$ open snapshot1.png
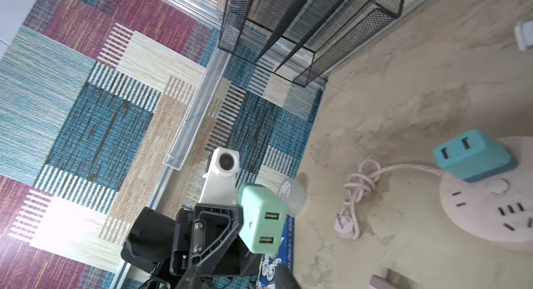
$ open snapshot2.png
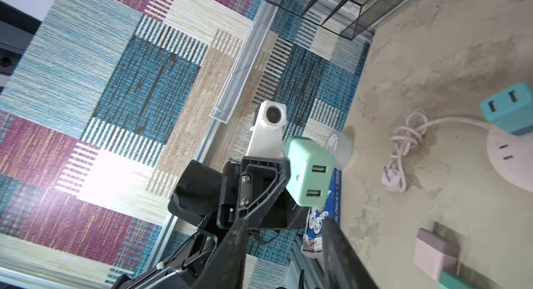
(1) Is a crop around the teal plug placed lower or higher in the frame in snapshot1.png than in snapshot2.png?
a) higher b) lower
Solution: b) lower
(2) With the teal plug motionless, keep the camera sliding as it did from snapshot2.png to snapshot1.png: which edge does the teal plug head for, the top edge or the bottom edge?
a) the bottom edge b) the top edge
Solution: a) the bottom edge
